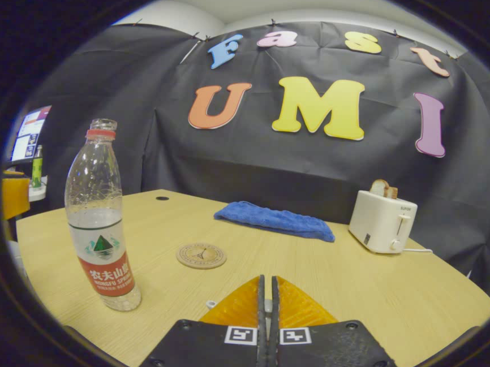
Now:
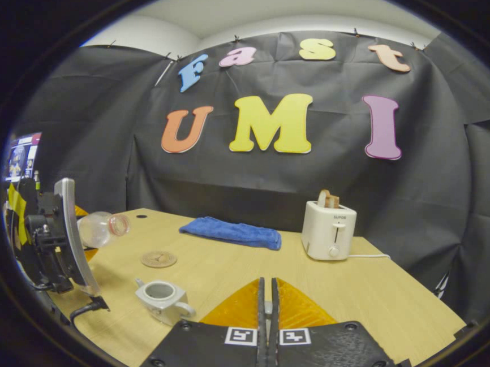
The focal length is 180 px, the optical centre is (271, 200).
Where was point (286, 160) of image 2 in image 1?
[335, 146]
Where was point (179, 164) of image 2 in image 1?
[210, 141]
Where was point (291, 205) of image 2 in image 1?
[338, 194]
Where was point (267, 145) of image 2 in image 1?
[316, 127]
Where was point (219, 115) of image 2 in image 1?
[259, 92]
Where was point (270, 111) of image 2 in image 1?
[320, 94]
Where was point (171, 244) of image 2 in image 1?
[210, 231]
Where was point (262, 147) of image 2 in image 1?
[311, 129]
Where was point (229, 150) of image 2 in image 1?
[271, 129]
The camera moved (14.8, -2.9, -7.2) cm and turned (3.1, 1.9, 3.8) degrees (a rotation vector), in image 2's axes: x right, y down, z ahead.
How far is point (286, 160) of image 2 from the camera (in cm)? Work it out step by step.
Same point in image 1: (335, 146)
Lens distortion: too large to triangulate
Estimated depth ≈ 70.1 cm
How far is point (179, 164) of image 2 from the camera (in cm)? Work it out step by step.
Same point in image 1: (210, 141)
Lens distortion: too large to triangulate
Estimated depth ≈ 80.9 cm
